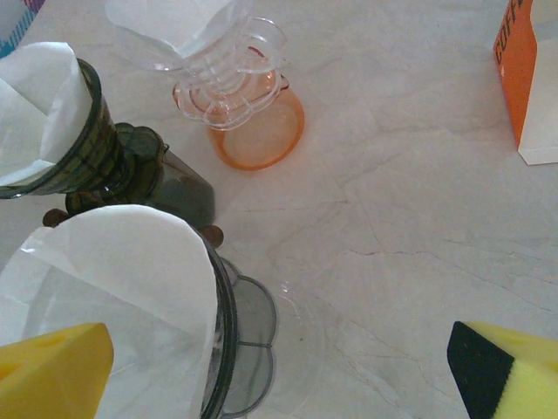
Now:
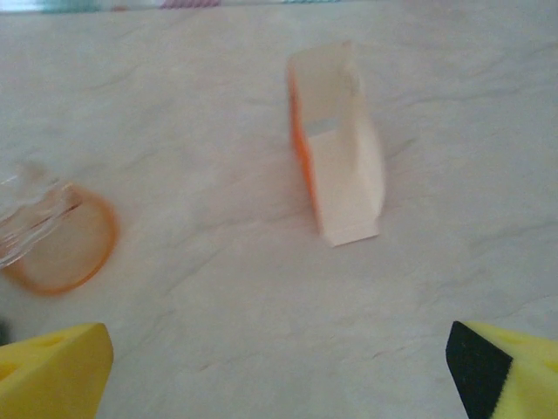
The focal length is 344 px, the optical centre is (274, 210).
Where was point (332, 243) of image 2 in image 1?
[529, 161]
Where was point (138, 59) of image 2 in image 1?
out of view
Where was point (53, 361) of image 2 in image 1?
on the gripper
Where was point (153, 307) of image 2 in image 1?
[330, 195]
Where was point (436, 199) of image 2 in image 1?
out of view
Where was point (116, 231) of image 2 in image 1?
[302, 125]
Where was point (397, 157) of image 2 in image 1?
out of view
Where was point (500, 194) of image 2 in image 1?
out of view
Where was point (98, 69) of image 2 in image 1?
out of view
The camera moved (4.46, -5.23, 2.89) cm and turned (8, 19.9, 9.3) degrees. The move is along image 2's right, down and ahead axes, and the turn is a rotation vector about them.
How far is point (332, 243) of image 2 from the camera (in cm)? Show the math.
Same point in image 1: (529, 161)
Lens distortion: small
Corrected for the turn = (529, 161) rotated by (-8, -19.9, -9.3) degrees = (370, 189)
Parallax in y = 189 - 243 = -54 px
Pixels from centre = 189 - 210 = -21 px
Depth = (focal length * move down - pixels from centre * move ahead) / parallax = (344 * (-5.23) - (-21) * 2.89) / (-54) = (-1799.12 - (-60.69)) / (-54) = -1738.43 / (-54) = 32.2 cm
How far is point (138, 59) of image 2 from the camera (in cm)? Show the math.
Same point in image 1: out of view, so can't triangulate
Estimated depth: about 44.0 cm
